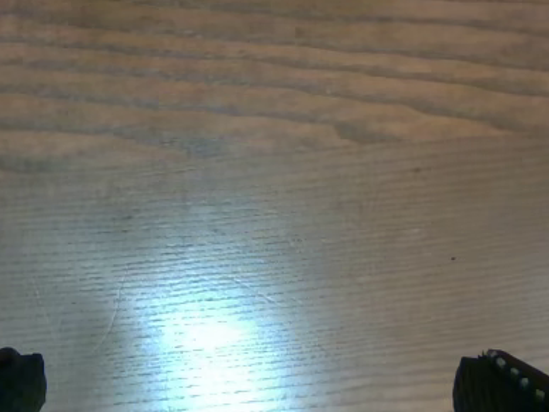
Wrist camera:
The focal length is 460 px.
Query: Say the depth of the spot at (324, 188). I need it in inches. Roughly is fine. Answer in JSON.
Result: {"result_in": 10}
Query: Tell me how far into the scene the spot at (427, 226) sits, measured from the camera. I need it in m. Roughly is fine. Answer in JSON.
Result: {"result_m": 0.28}
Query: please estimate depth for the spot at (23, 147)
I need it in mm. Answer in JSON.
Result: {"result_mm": 212}
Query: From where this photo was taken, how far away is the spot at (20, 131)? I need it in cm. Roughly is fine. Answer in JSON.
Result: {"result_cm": 21}
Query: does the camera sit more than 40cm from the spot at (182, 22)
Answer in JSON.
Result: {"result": false}
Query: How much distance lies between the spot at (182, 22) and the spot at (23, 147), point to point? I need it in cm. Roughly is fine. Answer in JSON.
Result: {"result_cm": 10}
